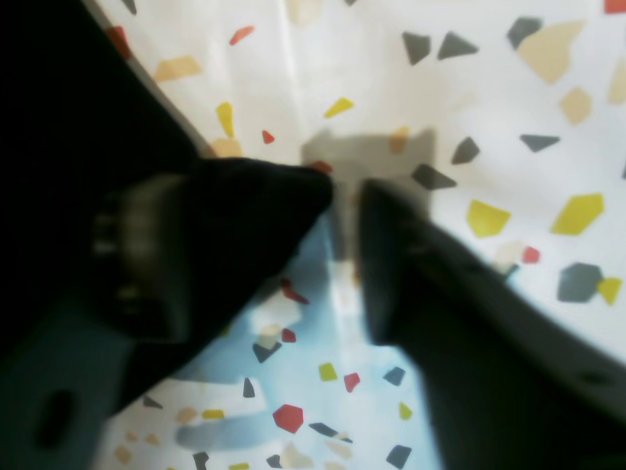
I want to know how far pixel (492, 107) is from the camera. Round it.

about 4 inches

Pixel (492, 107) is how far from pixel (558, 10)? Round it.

about 1 inch

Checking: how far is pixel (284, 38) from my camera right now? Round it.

about 4 inches

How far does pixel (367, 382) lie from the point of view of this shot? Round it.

about 6 inches

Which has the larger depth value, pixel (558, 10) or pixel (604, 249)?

pixel (604, 249)

